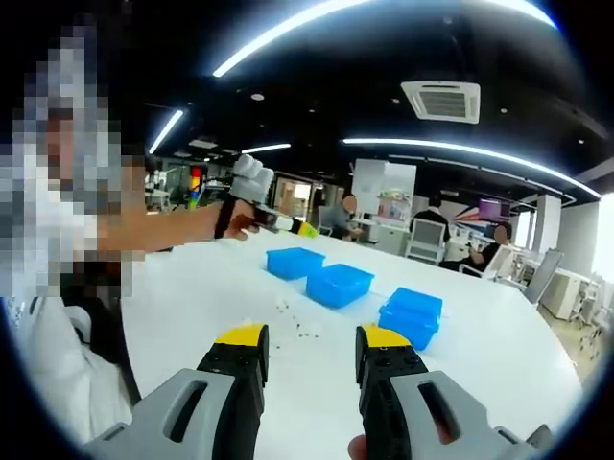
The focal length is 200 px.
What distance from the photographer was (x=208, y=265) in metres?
0.529

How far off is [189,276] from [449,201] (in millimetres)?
5067

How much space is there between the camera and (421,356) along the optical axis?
254 millimetres

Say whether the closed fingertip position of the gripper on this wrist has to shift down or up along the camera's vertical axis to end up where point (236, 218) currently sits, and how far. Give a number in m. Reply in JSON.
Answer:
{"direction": "up", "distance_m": 0.086}

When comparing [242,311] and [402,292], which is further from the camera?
[402,292]

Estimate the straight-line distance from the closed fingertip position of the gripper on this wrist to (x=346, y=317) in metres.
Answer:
0.278

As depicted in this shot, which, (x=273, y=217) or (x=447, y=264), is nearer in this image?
(x=273, y=217)

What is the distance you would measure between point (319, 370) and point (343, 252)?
2.394ft

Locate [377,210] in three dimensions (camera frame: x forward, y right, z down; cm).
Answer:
(393.4, 137.7, -49.2)

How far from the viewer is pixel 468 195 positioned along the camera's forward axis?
12.018ft

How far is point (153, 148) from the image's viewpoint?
12.639ft

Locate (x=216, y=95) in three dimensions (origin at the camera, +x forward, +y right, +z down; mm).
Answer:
(2519, -1534, -2306)

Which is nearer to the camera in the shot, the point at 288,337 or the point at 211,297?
the point at 288,337

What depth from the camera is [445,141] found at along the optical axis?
2607 mm

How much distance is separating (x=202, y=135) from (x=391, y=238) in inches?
185.22

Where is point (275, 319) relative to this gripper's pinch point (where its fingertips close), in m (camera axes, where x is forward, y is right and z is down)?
(0.213, -0.071, 0.098)

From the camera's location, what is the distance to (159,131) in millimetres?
3353

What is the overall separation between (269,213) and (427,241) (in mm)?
2136

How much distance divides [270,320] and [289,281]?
0.198 m

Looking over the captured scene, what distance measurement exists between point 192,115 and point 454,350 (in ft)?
15.437

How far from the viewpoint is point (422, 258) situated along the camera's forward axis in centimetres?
203.8

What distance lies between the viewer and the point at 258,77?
2091 mm

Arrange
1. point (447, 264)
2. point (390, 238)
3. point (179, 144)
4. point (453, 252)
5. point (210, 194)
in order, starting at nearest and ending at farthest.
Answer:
1. point (210, 194)
2. point (447, 264)
3. point (453, 252)
4. point (390, 238)
5. point (179, 144)

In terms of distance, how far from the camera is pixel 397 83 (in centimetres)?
172.4

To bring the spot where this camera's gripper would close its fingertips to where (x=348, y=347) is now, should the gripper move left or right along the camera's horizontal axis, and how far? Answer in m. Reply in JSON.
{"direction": "right", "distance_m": 0.051}

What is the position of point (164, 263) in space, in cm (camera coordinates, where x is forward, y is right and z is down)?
(46.6, -40.9, 8.0)

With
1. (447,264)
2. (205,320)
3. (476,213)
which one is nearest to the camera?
(205,320)
